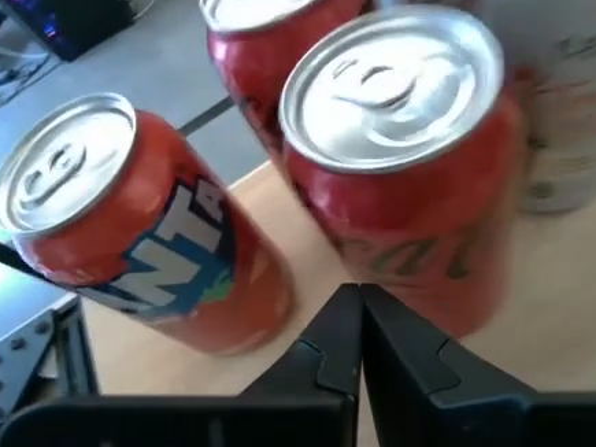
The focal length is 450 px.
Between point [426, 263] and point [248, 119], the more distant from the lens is point [248, 119].
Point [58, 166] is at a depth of 14.6 cm.
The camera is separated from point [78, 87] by 235.1 cm.
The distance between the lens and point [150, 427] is 3.5 cm.
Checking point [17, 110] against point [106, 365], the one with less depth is point [106, 365].
